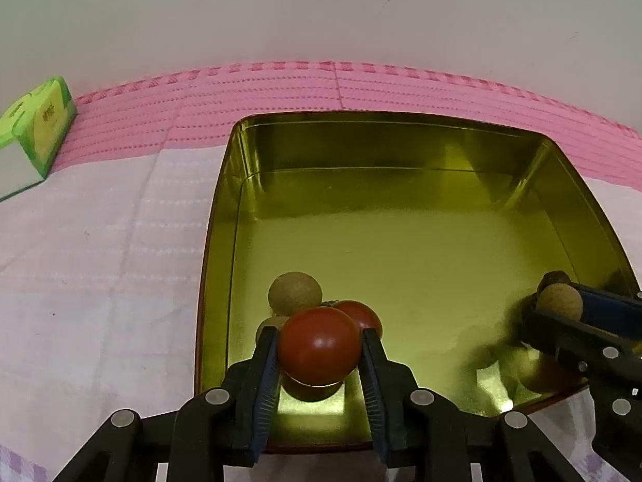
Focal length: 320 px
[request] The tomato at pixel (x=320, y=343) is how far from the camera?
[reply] about 10.1 centimeters
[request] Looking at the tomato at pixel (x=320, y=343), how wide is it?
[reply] about 2.8 centimeters
